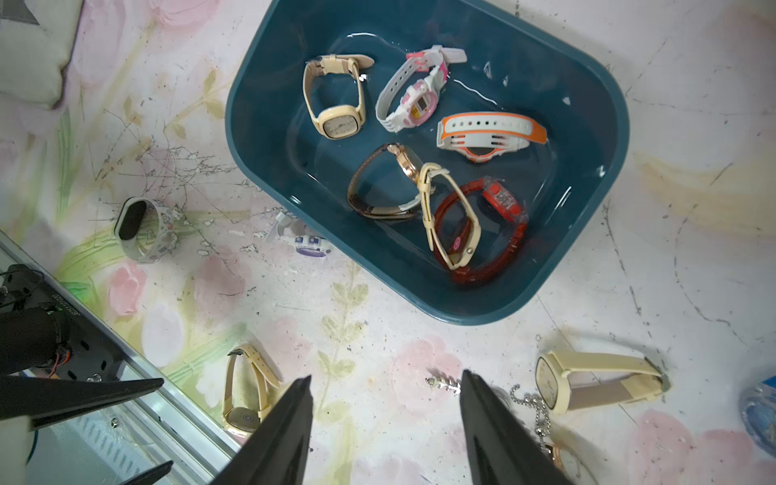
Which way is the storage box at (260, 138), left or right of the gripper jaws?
left

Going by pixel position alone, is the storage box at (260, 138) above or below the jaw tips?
above

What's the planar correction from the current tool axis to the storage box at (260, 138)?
10.5 centimetres to the left, then 5.6 centimetres up

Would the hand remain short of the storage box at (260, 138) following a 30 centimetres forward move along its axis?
no

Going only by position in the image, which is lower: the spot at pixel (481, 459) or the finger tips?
the spot at pixel (481, 459)

